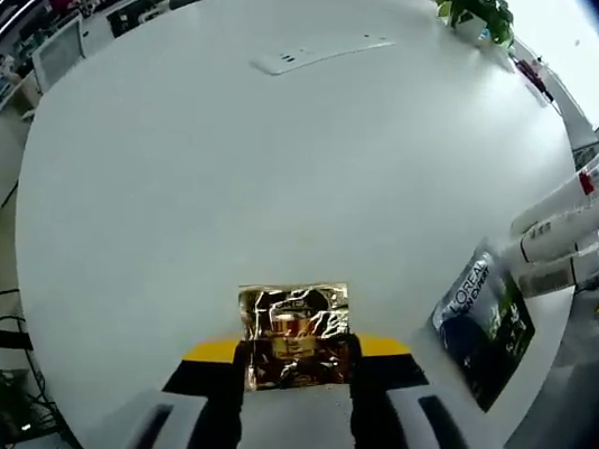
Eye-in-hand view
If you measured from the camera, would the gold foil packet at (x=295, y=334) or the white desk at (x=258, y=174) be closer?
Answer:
The gold foil packet
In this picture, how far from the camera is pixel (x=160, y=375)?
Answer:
About 130mm
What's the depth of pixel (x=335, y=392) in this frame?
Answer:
About 137mm
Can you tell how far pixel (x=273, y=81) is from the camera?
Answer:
About 246mm
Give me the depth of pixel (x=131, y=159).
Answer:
About 197mm
